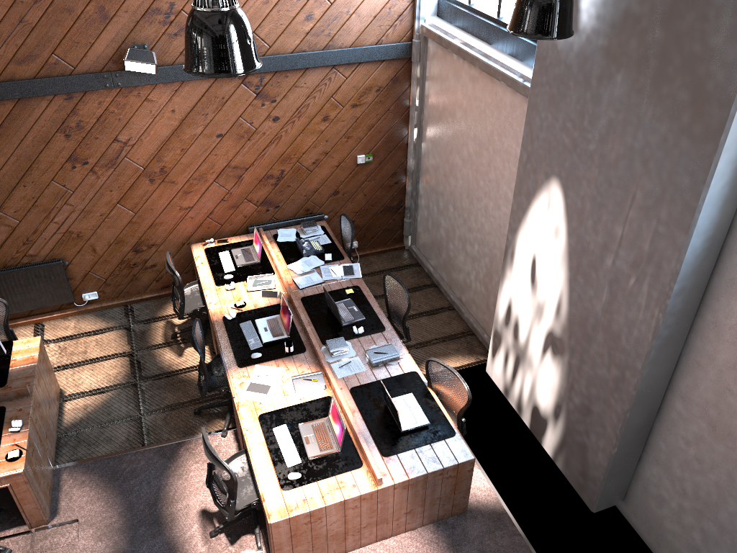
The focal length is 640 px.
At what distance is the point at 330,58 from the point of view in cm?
729

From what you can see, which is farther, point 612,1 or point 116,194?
point 116,194

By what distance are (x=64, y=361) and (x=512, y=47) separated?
19.3 ft

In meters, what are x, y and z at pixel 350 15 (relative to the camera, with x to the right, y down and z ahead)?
(-0.21, -2.92, 7.15)

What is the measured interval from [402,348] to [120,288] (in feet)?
12.7

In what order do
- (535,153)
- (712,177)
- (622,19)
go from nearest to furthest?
1. (712,177)
2. (622,19)
3. (535,153)

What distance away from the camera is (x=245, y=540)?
5.44m

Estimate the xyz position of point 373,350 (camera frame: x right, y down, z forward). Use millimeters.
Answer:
(53, 722, 6243)

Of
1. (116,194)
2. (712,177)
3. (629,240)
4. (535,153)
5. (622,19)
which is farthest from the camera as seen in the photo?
(116,194)

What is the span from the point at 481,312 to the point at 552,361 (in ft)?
6.31

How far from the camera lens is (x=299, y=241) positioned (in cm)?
774

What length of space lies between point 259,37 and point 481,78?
245cm

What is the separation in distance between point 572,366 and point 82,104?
5.50 meters

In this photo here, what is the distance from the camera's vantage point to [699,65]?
3603mm

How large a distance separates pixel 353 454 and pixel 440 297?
341 centimetres

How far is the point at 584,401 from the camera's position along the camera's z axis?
5.32 metres

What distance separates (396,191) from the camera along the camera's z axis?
8.69 metres

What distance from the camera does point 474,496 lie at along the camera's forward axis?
5.81m

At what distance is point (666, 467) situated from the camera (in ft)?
16.5

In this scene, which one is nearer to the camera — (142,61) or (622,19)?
(622,19)

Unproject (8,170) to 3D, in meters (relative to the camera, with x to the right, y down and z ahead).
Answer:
(-3.81, -1.12, 6.76)

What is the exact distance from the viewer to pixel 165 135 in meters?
7.14

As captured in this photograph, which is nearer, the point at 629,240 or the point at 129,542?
the point at 629,240
